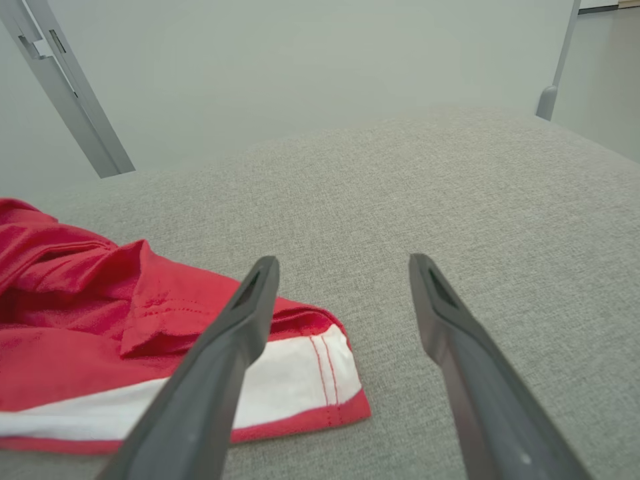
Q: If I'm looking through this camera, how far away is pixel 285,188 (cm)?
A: I'd say 28.5 cm.
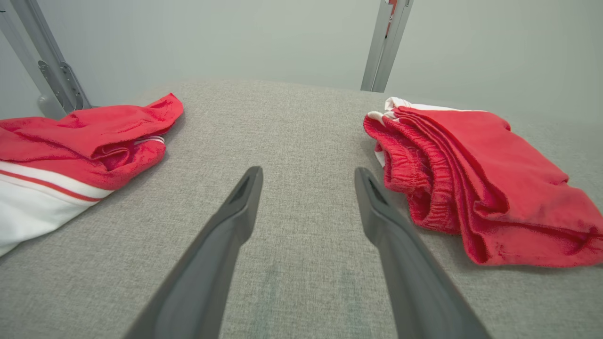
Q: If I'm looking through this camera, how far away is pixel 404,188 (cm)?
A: I'd say 16.8 cm.
